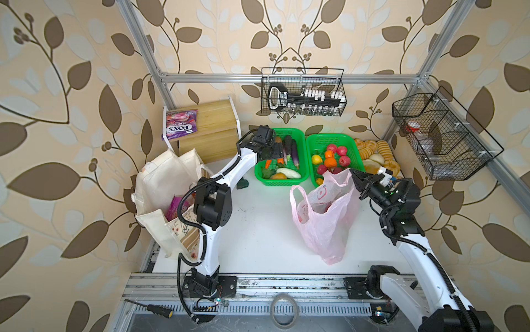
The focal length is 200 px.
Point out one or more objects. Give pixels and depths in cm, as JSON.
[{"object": "yellow lemon", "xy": [316, 159], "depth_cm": 108.0}, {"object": "purple eggplant", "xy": [294, 154], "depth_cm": 112.6}, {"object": "purple Fox's candy bag", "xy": [180, 122], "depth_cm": 81.4}]
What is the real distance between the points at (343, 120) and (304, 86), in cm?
42.4
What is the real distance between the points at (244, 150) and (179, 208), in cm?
27.2
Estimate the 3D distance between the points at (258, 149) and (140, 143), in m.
0.521
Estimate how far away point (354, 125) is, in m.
1.157
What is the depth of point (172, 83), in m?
0.974
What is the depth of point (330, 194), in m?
0.817
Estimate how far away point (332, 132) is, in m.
1.196
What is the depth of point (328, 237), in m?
0.696
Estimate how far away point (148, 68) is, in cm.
88.4
